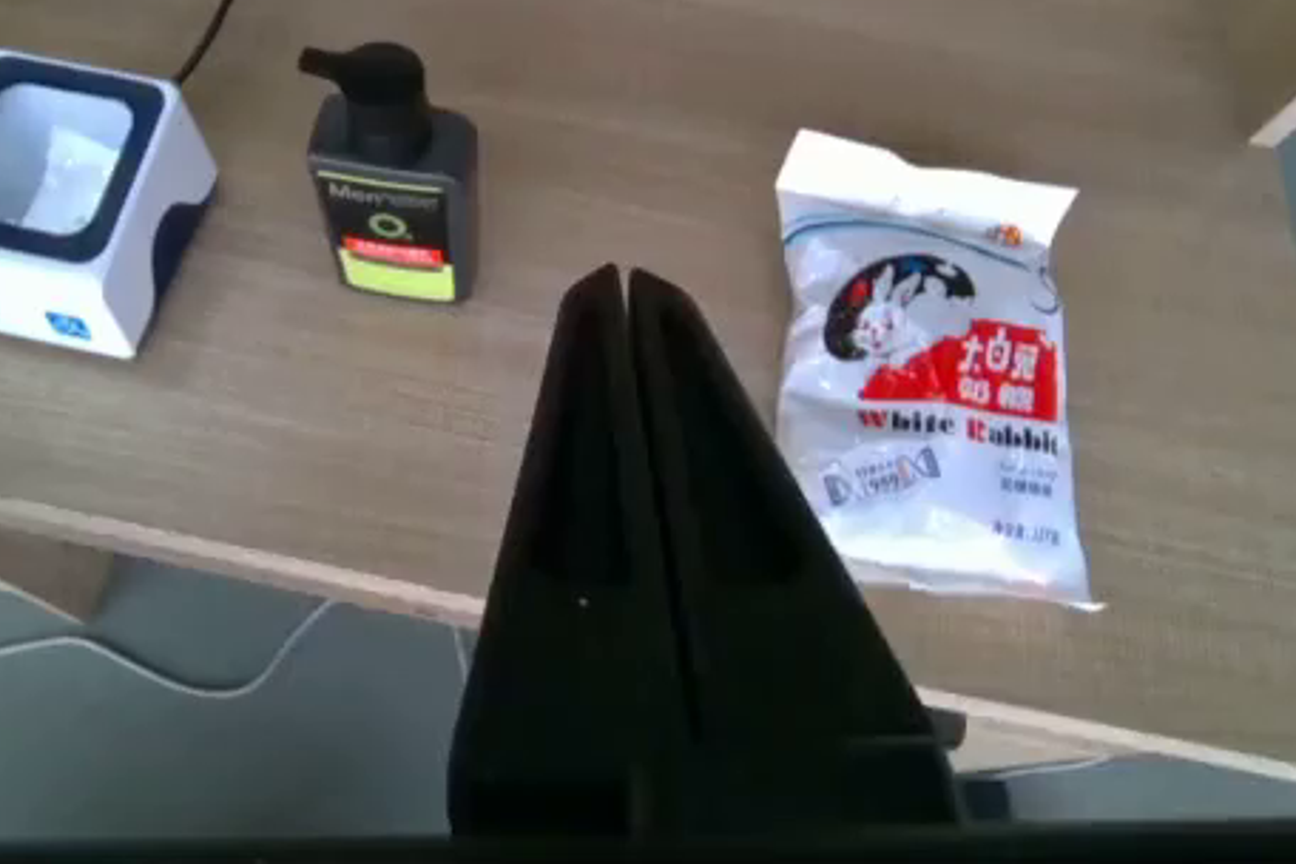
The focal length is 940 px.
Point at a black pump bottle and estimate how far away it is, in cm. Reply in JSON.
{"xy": [393, 200], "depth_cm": 37.4}
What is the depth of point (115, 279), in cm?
39.1
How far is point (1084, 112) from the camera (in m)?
0.542
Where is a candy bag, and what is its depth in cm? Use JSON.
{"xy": [930, 368], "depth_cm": 41.4}
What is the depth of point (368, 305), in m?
0.450
